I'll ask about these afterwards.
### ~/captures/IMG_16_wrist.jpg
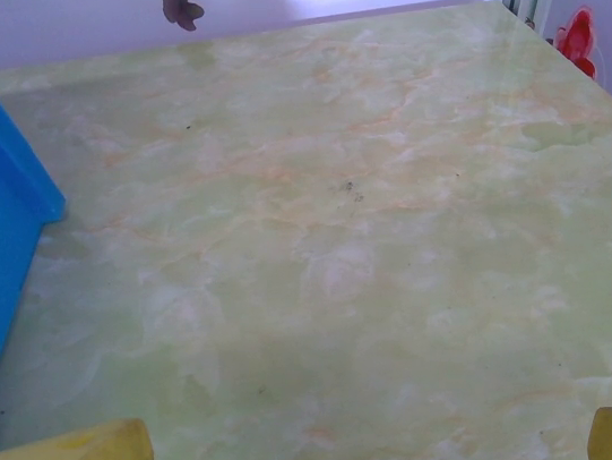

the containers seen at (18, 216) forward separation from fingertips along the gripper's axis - 12.9 centimetres
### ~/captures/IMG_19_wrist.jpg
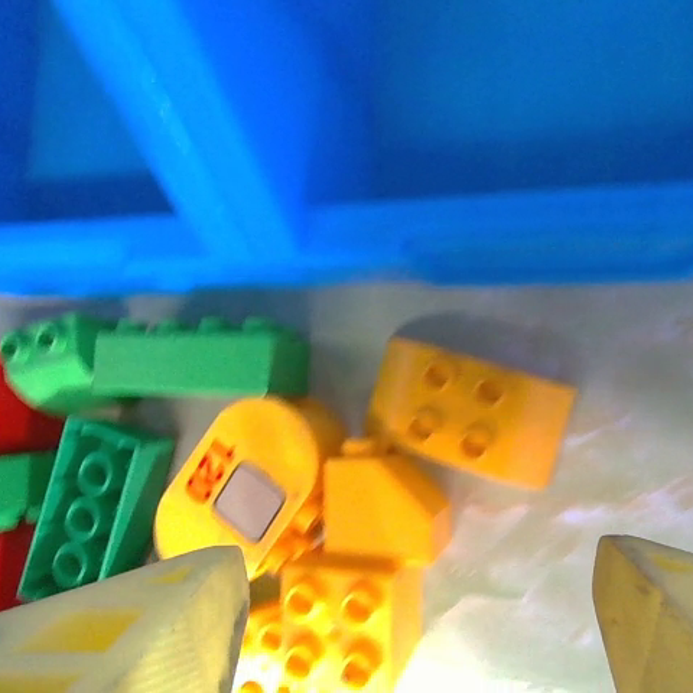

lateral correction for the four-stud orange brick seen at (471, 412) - Right: 1.6 centimetres
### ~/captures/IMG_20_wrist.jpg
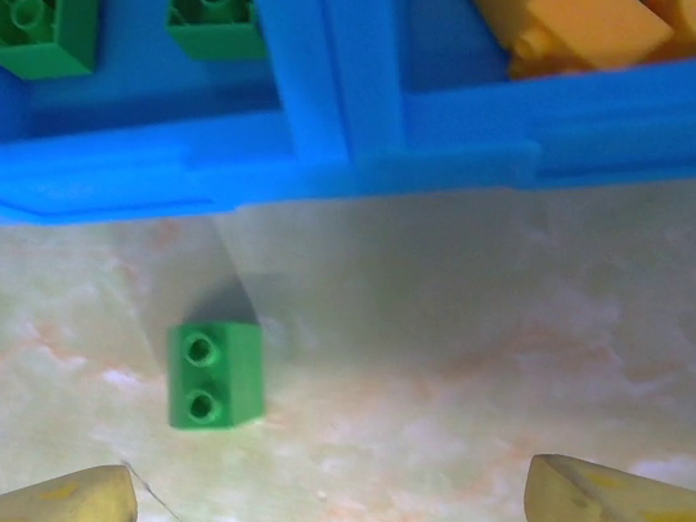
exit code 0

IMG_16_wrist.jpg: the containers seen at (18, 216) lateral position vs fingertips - Left: 16.6 centimetres
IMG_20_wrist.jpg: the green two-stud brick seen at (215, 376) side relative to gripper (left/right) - Left
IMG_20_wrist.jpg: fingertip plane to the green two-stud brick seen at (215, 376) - 5.1 centimetres
